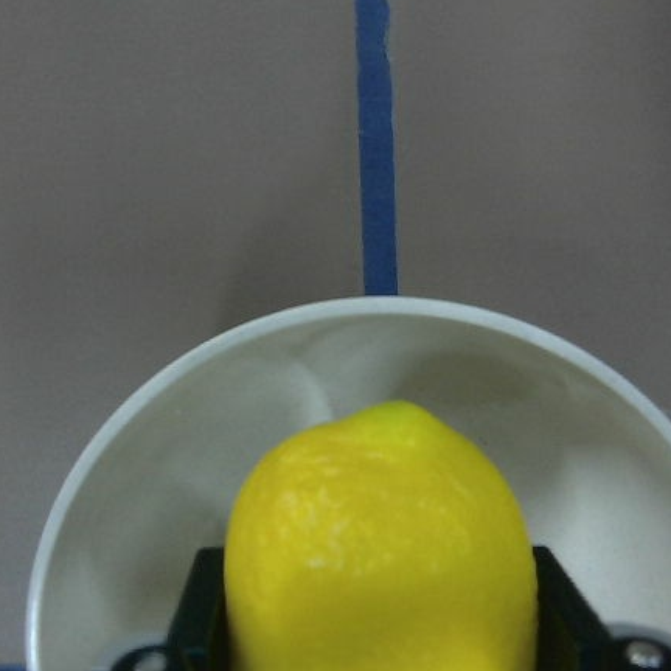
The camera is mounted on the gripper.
<question>Give the depth of the lemon at column 378, row 549 relative to the camera.</question>
<answer>124mm</answer>
<question>Going by the picture from the wrist, should the gripper shift up or shift down to point at the lemon at column 378, row 549?</question>
<answer>Up</answer>
